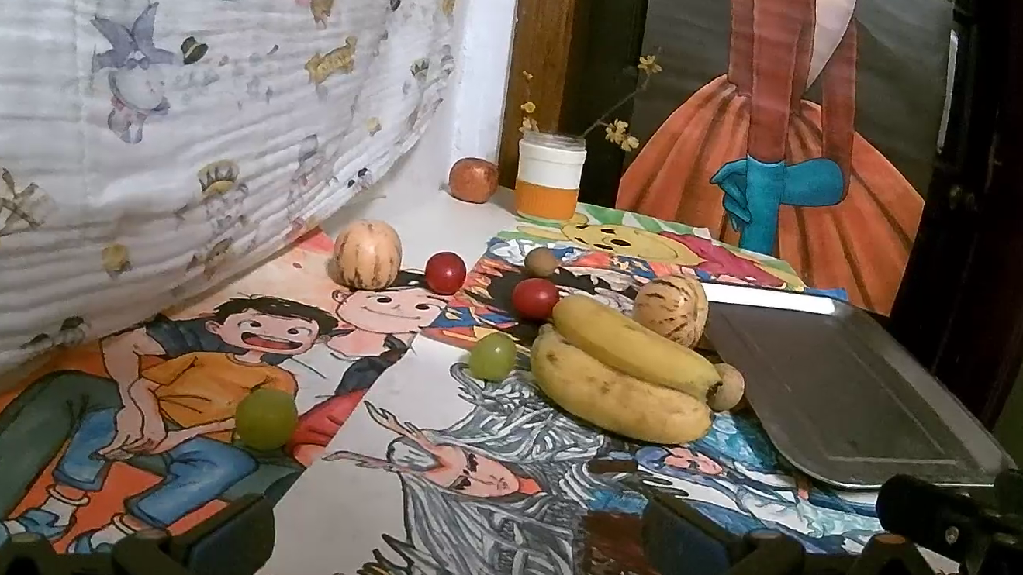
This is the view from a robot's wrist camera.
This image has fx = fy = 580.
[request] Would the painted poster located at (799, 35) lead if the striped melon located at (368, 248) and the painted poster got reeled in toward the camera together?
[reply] no
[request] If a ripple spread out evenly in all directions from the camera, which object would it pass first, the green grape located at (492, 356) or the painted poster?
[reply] the green grape
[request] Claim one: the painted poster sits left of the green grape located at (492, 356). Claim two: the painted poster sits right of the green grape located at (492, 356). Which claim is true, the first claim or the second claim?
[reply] the second claim
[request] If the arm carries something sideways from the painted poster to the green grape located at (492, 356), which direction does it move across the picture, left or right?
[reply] left
